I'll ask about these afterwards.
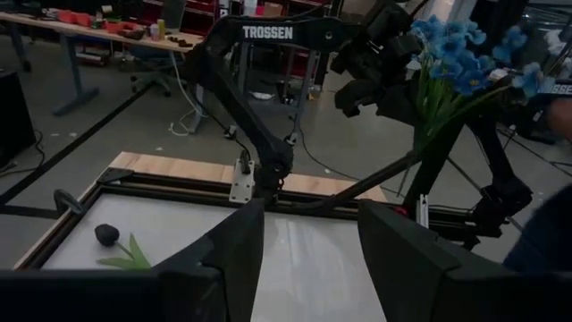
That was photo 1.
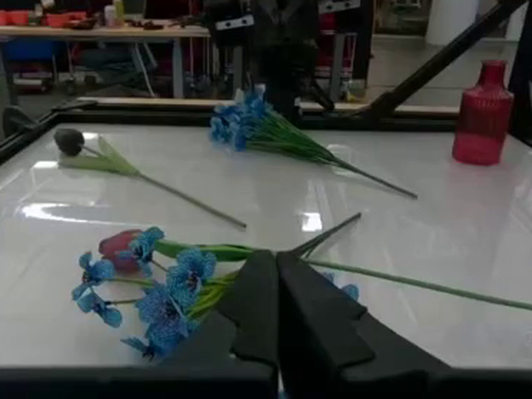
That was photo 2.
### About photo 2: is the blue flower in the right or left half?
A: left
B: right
A

